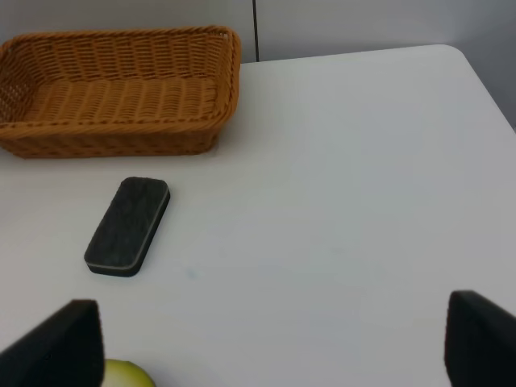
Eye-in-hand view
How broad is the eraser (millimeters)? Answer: 53 mm
